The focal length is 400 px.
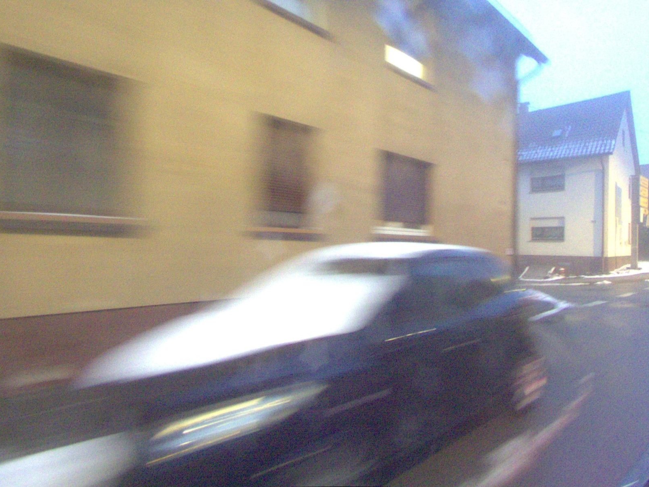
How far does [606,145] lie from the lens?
19989mm

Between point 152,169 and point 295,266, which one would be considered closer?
point 295,266

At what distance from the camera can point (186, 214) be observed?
4.79 meters

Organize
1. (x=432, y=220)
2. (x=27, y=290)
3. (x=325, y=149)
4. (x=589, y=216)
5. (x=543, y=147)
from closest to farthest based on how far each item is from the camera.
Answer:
(x=27, y=290) < (x=325, y=149) < (x=432, y=220) < (x=589, y=216) < (x=543, y=147)

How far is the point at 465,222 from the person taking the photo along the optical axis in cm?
888

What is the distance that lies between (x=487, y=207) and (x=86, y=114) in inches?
328

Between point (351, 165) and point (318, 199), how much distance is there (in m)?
0.89

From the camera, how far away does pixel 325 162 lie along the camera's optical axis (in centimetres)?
617

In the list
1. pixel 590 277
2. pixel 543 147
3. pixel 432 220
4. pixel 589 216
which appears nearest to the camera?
pixel 432 220

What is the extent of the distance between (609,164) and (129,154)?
2306 centimetres

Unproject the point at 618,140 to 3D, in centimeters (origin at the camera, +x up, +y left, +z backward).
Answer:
(534, -1588, -2094)

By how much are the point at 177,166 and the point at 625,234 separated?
2602 cm

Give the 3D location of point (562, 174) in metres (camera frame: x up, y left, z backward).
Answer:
(3.70, -13.33, -21.88)

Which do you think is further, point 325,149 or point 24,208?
point 325,149

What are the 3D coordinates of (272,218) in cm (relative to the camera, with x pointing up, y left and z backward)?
(34, 73, -577)

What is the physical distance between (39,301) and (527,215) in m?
24.0

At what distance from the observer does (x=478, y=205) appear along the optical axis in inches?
366

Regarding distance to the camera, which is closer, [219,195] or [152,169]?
[152,169]

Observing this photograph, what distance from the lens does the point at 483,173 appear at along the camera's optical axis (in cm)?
944

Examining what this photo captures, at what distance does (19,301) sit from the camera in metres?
3.78

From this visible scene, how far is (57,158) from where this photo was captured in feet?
13.6

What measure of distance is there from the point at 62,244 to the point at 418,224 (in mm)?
6101

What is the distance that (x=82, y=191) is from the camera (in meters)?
4.27
